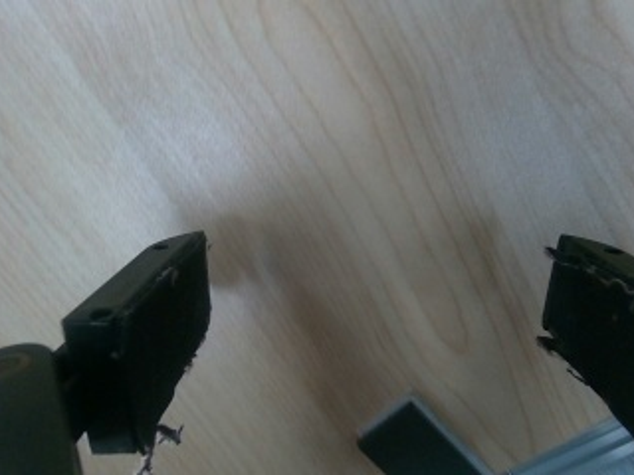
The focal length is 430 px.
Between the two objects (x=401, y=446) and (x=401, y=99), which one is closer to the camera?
(x=401, y=99)

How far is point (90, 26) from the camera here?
101mm

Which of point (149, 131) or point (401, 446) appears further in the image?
point (401, 446)

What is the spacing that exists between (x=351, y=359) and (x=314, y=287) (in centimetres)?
2.4

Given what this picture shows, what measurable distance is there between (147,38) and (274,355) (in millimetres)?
86

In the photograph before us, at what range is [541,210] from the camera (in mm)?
110

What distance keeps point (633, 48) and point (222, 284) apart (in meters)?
0.118

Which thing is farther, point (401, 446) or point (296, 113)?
point (401, 446)

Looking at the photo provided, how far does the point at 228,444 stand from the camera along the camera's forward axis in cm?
12.7

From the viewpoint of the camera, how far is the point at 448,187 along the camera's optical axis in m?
0.108

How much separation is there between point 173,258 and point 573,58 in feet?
0.335

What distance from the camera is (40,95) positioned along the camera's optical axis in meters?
0.105

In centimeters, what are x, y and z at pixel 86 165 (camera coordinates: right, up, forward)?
(-5.7, 1.8, 10.8)

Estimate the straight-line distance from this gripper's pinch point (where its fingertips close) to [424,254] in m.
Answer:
0.015

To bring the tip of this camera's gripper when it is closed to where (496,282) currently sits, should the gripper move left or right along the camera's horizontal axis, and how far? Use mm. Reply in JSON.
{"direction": "right", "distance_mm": 35}

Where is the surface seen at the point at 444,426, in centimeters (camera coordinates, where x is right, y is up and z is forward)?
(3.8, -5.6, 12.5)

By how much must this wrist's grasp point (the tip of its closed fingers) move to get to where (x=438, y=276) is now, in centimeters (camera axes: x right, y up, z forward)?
(1.9, -0.4, 0.2)

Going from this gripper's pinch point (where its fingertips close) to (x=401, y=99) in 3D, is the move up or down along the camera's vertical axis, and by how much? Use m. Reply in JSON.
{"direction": "up", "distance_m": 0.040}

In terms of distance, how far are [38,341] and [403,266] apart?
0.332ft

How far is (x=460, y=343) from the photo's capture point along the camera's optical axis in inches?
4.67

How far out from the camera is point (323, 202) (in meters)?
0.110

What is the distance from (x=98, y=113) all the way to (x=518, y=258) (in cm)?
11.2

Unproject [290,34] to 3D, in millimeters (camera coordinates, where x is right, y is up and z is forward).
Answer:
(-6, 47, 101)

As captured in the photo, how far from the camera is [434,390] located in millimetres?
122

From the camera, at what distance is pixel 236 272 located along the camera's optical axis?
11.5cm
